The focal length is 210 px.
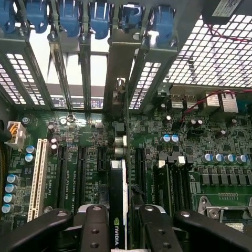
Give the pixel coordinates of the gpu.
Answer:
(118, 202)

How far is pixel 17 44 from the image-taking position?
0.439ft

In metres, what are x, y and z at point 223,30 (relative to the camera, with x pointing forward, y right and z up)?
(0.155, 0.070, 0.069)

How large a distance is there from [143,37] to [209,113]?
0.142 meters

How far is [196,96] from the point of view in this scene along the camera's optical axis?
0.244 meters

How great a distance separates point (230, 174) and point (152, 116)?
10.5cm

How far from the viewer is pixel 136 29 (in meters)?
0.141

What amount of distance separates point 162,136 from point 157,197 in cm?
6.8

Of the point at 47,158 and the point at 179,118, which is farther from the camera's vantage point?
the point at 179,118

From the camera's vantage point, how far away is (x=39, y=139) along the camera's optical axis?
0.669 ft

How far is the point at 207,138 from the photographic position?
0.812ft

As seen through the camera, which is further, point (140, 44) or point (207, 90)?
point (207, 90)

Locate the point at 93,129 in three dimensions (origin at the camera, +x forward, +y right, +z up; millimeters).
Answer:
(231, -37, -4)

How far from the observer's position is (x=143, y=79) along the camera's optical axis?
0.582 ft

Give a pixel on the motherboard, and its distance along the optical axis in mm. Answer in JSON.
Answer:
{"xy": [215, 152], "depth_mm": 243}

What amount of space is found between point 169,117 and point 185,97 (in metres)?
0.030

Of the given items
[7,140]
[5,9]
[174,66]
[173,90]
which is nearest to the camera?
[5,9]

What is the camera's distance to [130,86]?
7.40 inches

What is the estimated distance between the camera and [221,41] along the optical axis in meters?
0.165
